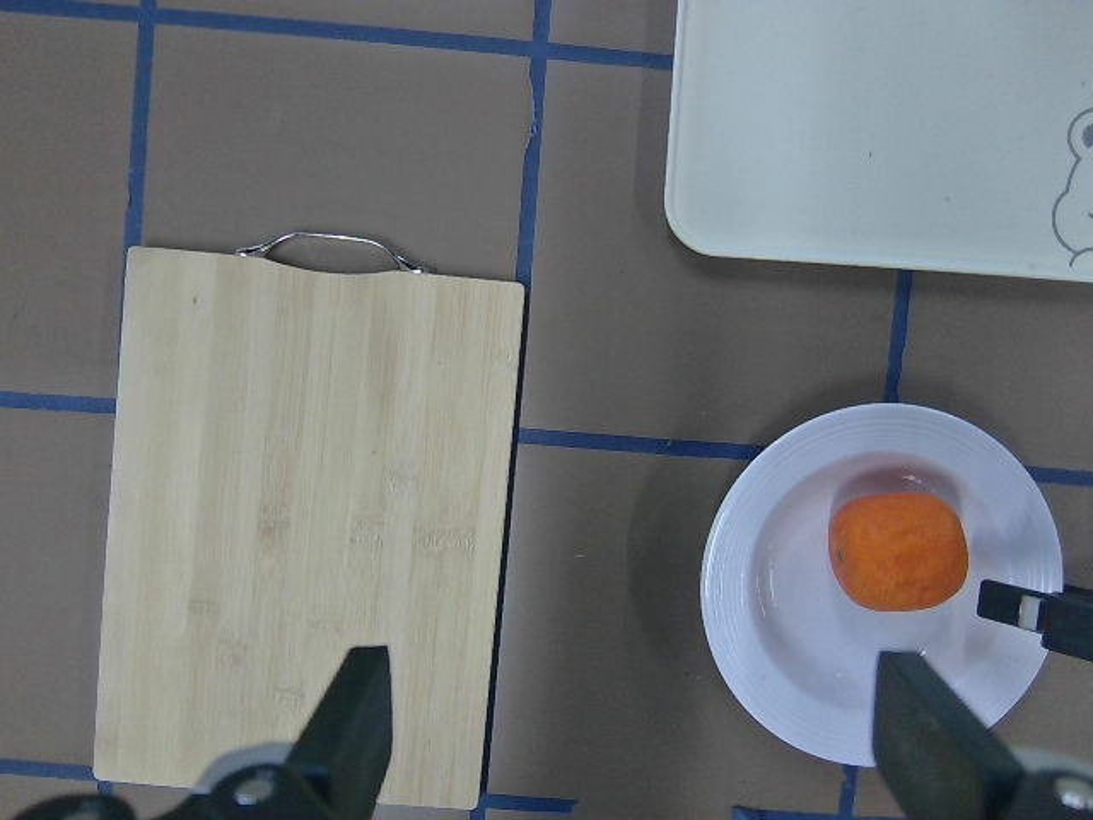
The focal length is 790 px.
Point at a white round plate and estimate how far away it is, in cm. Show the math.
Location: (794, 644)
Opposite edges: (707, 637), (1052, 521)
Size in pixels = √((1052 - 707)² + (637 - 521)²) = 364 px
Physical size ≈ 22.5 cm
Depth = focal length · physical size / size in pixels = 790 · 22.5 / 364 = 48.8 cm
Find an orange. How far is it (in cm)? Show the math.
Location: (897, 547)
Opposite edges: (898, 492), (898, 610)
Size in pixels = 610 - 492 = 118 px
Physical size ≈ 6.8 cm
Depth = focal length · physical size / size in pixels = 790 · 6.8 / 118 = 45.5 cm
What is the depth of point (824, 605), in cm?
51.3
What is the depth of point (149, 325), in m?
0.496
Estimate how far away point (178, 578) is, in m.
0.506
